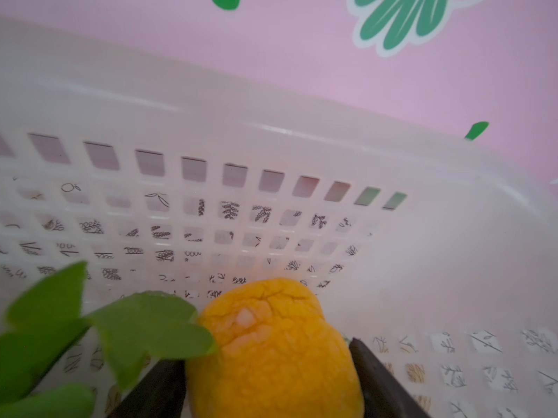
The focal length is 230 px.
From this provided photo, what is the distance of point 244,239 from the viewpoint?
0.08 metres

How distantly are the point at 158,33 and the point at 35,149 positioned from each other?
10.4 cm

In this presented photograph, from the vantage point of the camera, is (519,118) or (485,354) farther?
(519,118)

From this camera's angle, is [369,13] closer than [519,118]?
Yes

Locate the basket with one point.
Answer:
(198, 108)

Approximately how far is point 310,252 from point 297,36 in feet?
0.36

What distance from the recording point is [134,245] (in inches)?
2.96

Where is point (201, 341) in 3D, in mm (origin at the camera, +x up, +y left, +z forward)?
(-37, 23, 67)

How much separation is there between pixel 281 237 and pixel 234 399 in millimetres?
46

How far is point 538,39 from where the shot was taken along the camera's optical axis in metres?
0.14

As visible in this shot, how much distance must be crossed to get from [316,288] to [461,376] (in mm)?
59

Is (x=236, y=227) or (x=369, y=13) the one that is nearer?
(x=236, y=227)

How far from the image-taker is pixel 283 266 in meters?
0.10

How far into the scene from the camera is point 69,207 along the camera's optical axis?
6.1cm

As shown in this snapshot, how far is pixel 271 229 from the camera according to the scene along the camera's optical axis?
0.259ft

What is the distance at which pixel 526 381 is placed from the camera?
0.217ft

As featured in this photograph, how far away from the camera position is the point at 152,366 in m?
0.07

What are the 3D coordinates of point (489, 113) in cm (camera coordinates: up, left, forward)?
(6.4, -15.2, 17.8)
